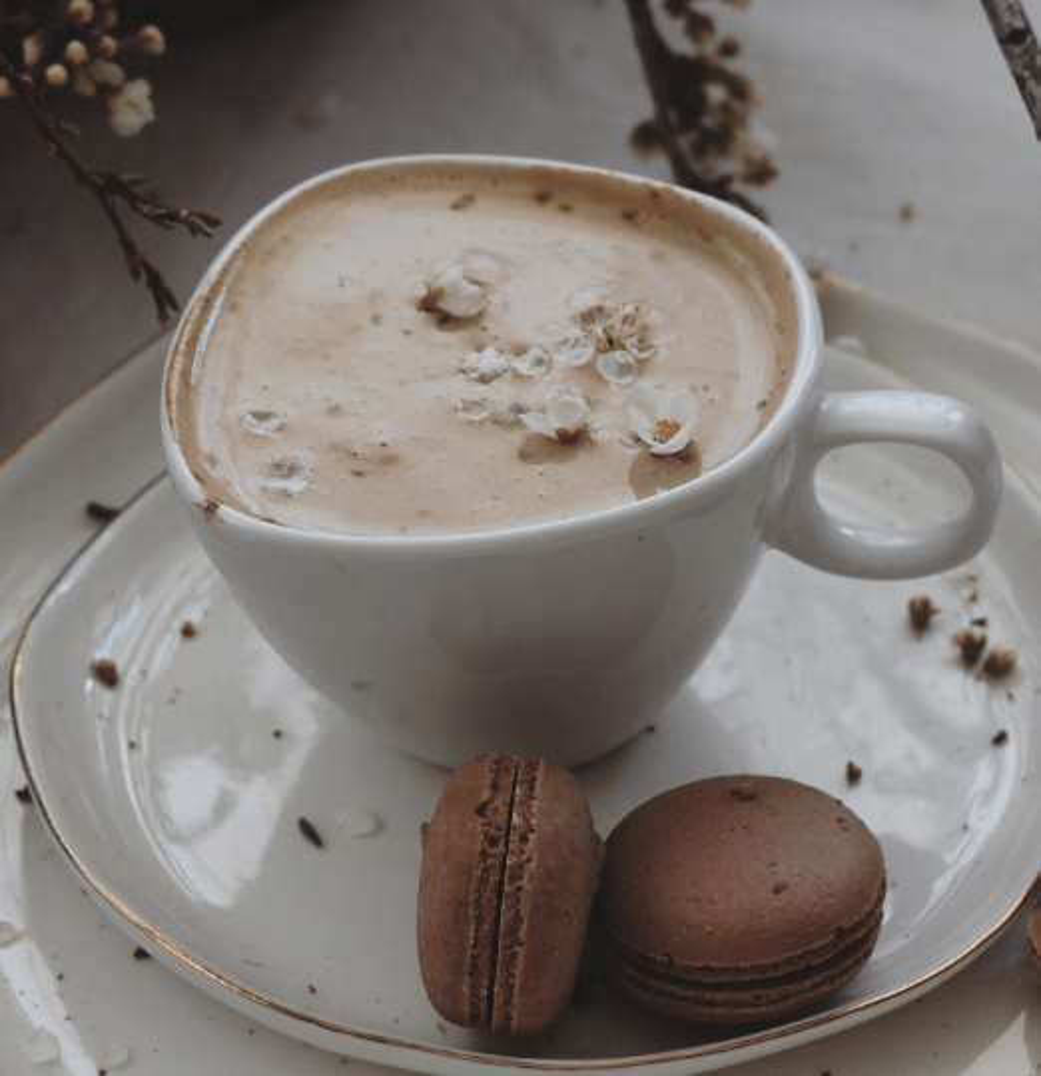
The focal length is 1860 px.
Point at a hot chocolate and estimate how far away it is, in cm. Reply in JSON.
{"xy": [475, 353], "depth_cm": 30.2}
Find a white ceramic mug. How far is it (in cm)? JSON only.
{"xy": [581, 576], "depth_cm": 26.7}
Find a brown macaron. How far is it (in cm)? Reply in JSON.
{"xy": [738, 899], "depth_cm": 26.8}
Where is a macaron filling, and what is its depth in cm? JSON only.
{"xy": [746, 979], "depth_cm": 26.6}
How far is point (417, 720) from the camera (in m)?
0.298
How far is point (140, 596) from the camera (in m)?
0.350
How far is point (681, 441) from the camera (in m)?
0.279
